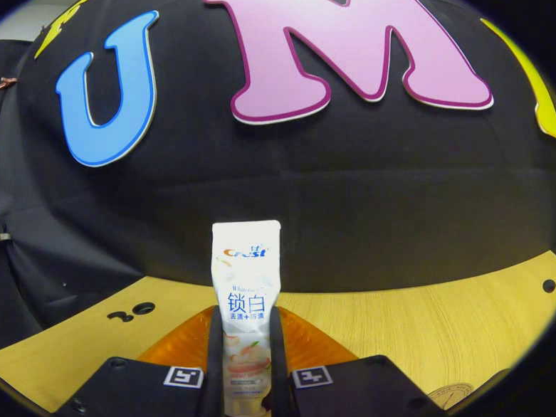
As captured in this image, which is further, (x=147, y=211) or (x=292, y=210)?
(x=147, y=211)

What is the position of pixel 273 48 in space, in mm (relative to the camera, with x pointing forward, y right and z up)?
(213, 4, 220)

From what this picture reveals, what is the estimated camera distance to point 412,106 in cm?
21.6

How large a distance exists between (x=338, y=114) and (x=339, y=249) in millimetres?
213

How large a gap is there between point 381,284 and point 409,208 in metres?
0.17

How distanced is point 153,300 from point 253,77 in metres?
0.49

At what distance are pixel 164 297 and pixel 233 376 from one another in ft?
1.31

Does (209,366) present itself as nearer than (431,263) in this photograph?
Yes

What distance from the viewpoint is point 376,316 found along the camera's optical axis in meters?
0.30

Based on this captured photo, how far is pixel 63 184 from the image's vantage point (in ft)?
1.21

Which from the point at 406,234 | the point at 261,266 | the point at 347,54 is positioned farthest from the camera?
the point at 406,234

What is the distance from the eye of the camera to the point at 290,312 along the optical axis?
128 millimetres

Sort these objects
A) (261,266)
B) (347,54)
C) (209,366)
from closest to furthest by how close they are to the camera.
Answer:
1. (209,366)
2. (261,266)
3. (347,54)

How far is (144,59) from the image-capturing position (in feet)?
0.76

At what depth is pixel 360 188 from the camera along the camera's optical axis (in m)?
0.28

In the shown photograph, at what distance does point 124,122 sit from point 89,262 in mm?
472

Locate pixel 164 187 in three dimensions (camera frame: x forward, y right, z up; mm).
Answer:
(332, -179, 39)

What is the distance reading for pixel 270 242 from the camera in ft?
0.45

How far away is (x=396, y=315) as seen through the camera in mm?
294

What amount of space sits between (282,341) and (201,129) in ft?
0.94

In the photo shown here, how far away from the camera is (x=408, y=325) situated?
262 mm

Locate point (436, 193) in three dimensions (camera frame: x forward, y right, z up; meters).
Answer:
(0.257, 0.217, 0.023)
